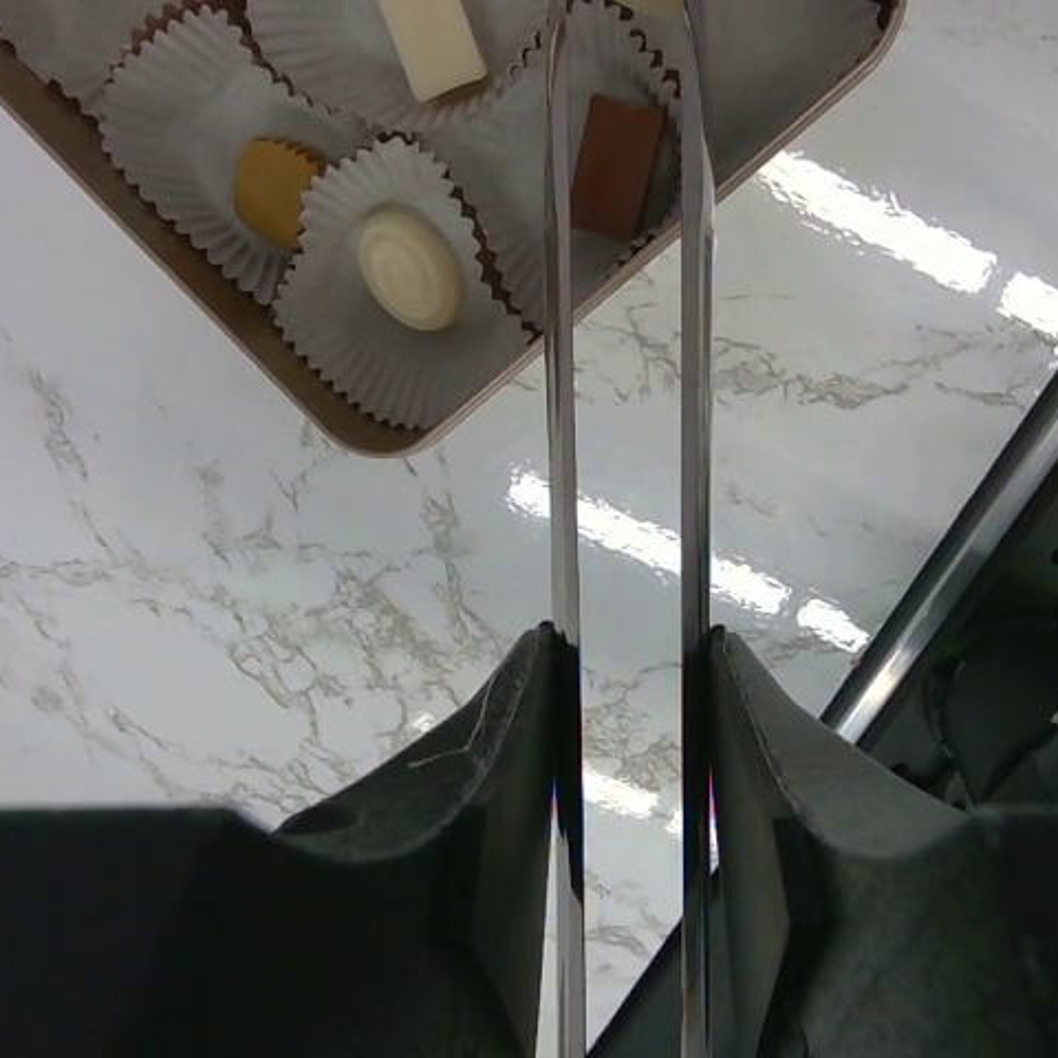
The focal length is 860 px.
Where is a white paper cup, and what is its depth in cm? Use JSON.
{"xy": [406, 375], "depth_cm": 27.3}
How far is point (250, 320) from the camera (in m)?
0.24
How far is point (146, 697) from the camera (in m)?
0.35
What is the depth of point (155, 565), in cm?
32.1
